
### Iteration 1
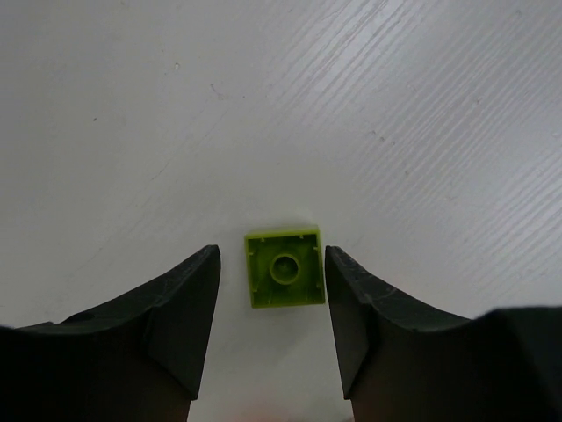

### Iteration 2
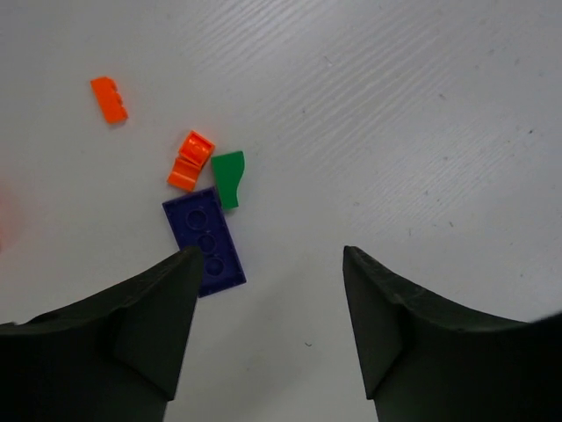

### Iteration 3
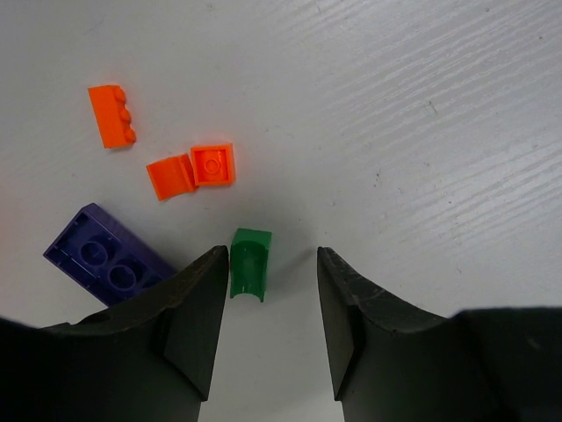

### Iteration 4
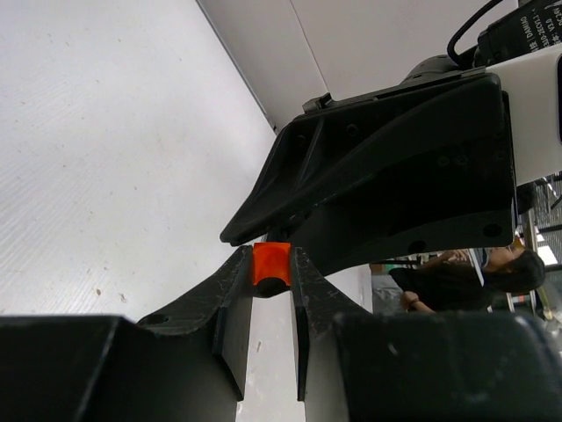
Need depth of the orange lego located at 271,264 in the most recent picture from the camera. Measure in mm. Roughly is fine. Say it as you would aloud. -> one hundred thirty-eight millimetres
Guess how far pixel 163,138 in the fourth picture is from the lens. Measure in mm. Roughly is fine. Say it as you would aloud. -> four hundred seventy millimetres
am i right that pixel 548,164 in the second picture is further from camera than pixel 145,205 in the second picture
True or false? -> true
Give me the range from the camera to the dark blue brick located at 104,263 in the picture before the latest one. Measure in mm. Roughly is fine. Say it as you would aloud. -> one hundred fifty millimetres
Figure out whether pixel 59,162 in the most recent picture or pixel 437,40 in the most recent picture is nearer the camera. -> pixel 59,162 in the most recent picture
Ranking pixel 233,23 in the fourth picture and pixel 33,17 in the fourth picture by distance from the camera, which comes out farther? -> pixel 233,23 in the fourth picture
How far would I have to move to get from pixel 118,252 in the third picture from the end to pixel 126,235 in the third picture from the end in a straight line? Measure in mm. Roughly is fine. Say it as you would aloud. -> twelve millimetres
